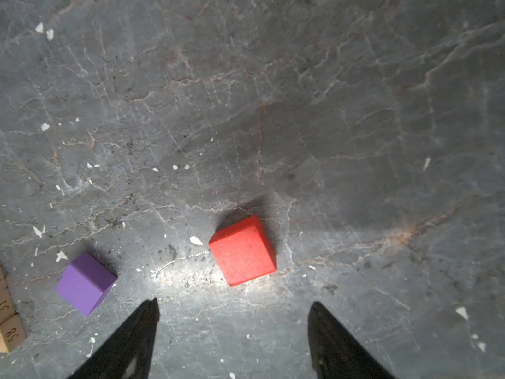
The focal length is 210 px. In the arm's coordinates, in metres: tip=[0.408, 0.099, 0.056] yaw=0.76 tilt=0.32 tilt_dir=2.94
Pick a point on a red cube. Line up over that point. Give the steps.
Red cube: pixel (242, 251)
Going straight down, the gripper lands at: (239, 272)
Offset right in the picture ≈ 0.001 m
Offset up in the picture ≈ 0.013 m
Picture right, in the arm's axes = (cos(yaw), sin(yaw)) = (cos(0.76), sin(0.76)) = (0.725, 0.689)
Picture up, in the arm's axes = (-sin(yaw), cos(yaw)) = (-0.689, 0.725)
Move = offset right × picture right + offset up × picture up = 0.001 × (0.725, 0.689) + 0.013 × (-0.689, 0.725) = (-0.008, 0.010) m
New position = tip + move = (0.408, 0.099) + (-0.008, 0.010) = (0.400, 0.109) m
Length of the move = √((-0.008)² + 0.010²) = 0.013 m
Lined up before the move (within 0.02 m)? 0.013 < 0.02, so yes
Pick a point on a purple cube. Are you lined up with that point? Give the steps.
Purple cube: pixel (85, 283)
Going straight down, the gripper lands at: (239, 272)
Offset right in the picture ≈ -0.106 m
Offset up in the picture ≈ -0.019 m
Picture right, in the arm's axes = (cos(yaw), sin(yaw)) = (cos(0.76), sin(0.76)) = (0.725, 0.689)
Picture up, in the arm's axes = (-sin(yaw), cos(yaw)) = (-0.689, 0.725)
Move = offset right × picture right + offset up × picture up = -0.106 × (0.725, 0.689) + (-0.019) × (-0.689, 0.725) = (-0.064, -0.087) m
New position = tip + move = (0.408, 0.099) + (-0.064, -0.087) = (0.344, 0.012) m
Length of the move = √((-0.064)² + (-0.087)²) = 0.108 m
Lined up (within 0.02 m)? 0.108 ≥ 0.02, so no
